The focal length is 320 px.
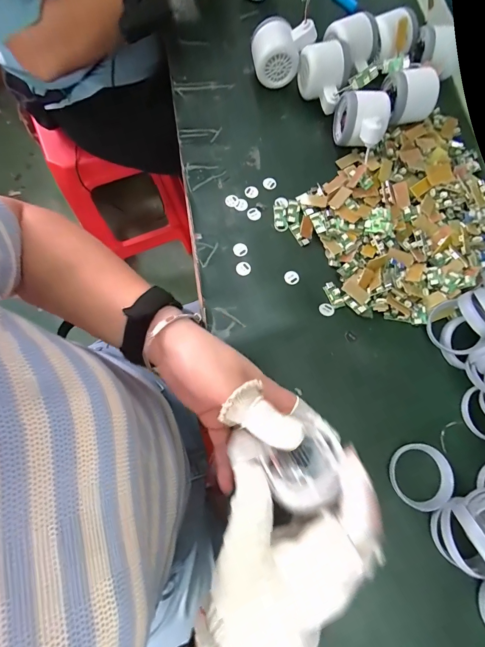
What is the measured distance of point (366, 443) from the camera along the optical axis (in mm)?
347

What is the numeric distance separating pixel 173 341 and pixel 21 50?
56.3 cm

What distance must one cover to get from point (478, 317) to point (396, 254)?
0.112 metres

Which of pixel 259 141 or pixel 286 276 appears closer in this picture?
pixel 286 276

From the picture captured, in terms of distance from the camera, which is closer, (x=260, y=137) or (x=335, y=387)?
(x=335, y=387)

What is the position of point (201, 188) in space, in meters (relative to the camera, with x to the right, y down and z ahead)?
(-0.053, -0.175, 0.415)

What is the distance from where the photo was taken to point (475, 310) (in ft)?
1.136

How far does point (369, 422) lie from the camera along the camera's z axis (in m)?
0.352

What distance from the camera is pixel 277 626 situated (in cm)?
19.3

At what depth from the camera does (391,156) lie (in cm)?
42.3

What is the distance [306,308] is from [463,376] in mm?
186

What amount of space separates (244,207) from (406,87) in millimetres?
271

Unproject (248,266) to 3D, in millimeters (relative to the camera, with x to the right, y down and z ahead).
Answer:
(7, -69, 383)

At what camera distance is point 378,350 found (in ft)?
1.175

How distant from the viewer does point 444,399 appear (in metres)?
0.349

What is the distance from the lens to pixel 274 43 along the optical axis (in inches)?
17.05

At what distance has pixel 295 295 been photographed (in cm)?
37.3

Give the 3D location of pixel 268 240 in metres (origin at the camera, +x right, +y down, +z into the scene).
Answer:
(0.032, -0.104, 0.399)

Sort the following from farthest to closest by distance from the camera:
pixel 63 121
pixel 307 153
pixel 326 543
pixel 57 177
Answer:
pixel 57 177
pixel 63 121
pixel 307 153
pixel 326 543

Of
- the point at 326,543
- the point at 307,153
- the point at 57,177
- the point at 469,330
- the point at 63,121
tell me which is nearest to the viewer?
the point at 326,543

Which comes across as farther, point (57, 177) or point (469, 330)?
point (57, 177)

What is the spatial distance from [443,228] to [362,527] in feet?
1.175

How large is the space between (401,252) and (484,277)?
0.321 feet
